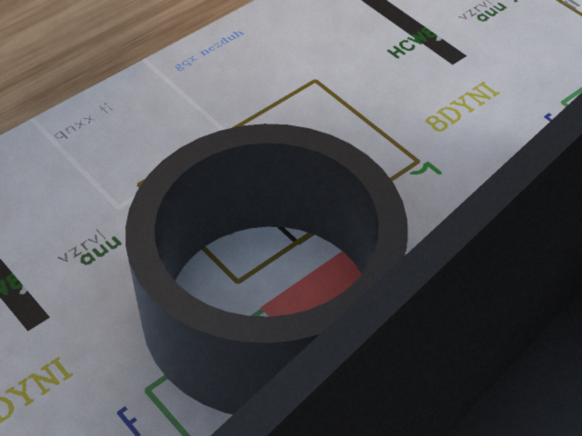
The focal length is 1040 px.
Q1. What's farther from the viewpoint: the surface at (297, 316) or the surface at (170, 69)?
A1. The surface at (170, 69).

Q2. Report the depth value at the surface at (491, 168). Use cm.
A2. 43 centimetres.

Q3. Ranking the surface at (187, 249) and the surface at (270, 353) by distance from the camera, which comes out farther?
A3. The surface at (187, 249).

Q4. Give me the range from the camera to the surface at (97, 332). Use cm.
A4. 38 centimetres.

